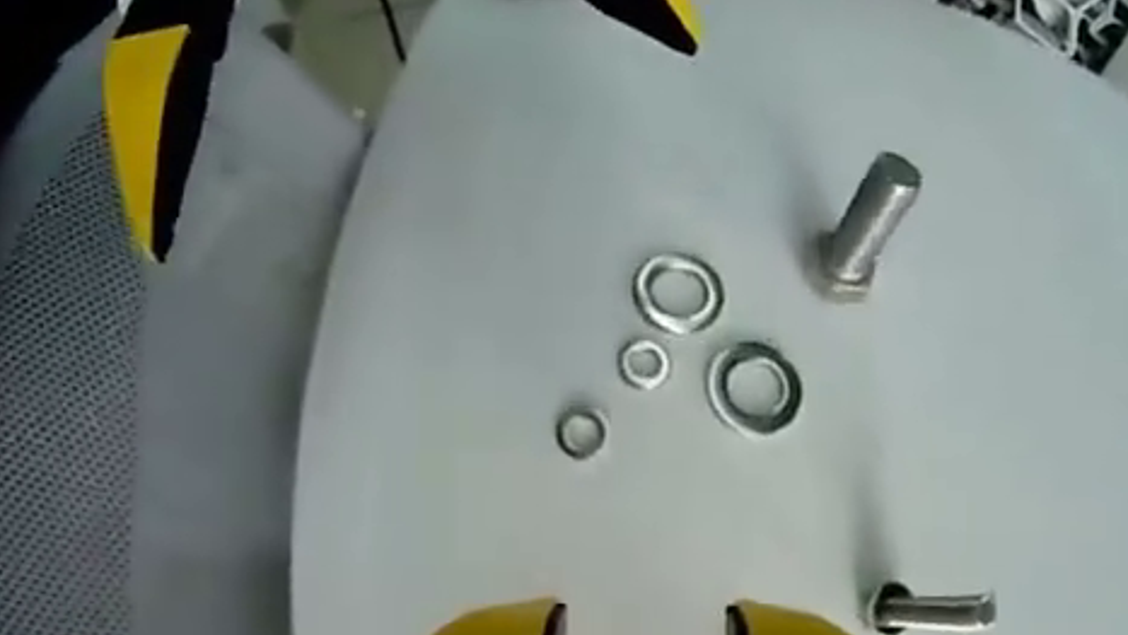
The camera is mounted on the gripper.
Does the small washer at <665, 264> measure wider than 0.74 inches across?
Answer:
yes
